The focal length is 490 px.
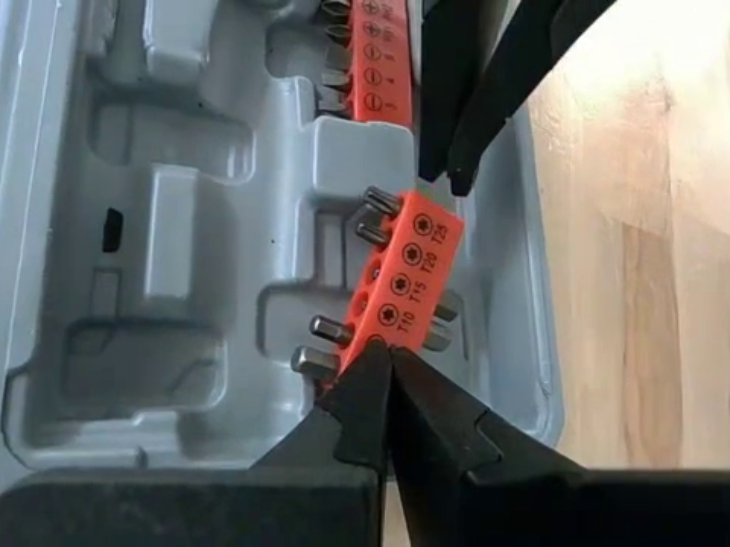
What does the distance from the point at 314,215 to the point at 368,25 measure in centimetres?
5.7

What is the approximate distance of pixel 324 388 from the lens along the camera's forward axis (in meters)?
0.117

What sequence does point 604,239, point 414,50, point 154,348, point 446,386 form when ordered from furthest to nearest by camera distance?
point 604,239 > point 414,50 > point 154,348 > point 446,386

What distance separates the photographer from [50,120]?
0.091m

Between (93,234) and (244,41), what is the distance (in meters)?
0.066

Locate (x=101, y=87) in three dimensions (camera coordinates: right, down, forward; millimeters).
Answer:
(-61, -43, 110)

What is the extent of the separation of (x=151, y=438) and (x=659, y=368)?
0.551 ft

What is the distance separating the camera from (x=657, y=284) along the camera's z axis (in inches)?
7.33

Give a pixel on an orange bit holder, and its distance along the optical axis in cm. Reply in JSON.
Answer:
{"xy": [412, 271], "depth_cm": 11.8}

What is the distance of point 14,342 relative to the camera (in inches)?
3.19

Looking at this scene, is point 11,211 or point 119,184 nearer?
point 11,211

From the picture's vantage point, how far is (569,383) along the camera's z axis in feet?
0.522

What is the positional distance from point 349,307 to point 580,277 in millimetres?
91

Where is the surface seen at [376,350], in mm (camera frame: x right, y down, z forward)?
(2, 16, 102)

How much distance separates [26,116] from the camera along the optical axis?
9.0 cm

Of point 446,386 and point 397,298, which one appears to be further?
point 397,298

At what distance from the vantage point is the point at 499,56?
95mm

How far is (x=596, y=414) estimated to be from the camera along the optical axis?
0.161m
